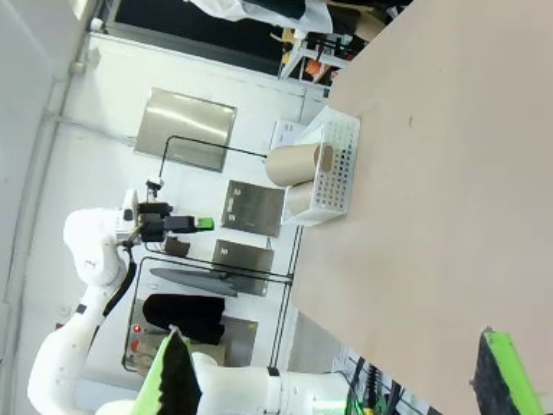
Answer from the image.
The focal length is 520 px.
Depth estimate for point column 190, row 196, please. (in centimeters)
444.0 cm
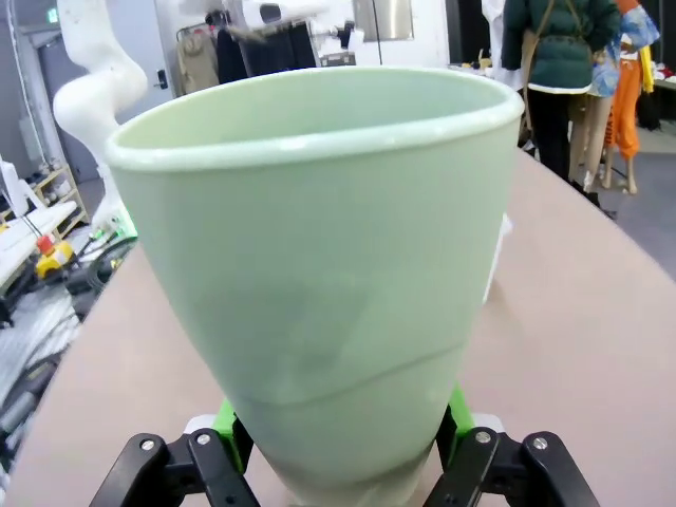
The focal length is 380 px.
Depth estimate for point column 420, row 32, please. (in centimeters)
337.5 cm
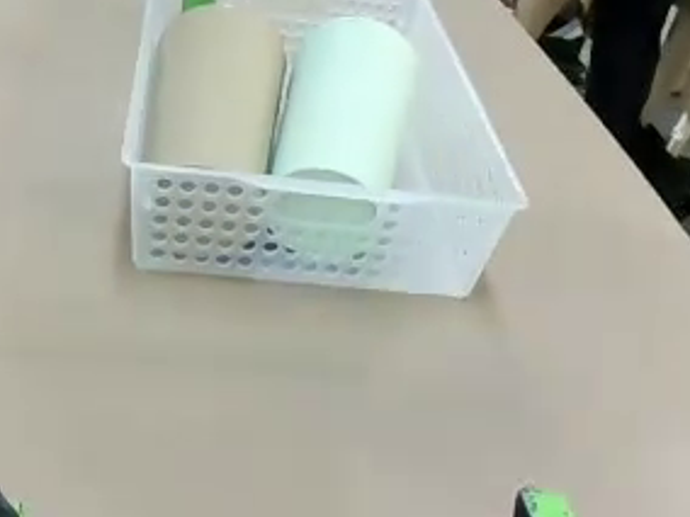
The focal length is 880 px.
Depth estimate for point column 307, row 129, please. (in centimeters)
48.3 cm
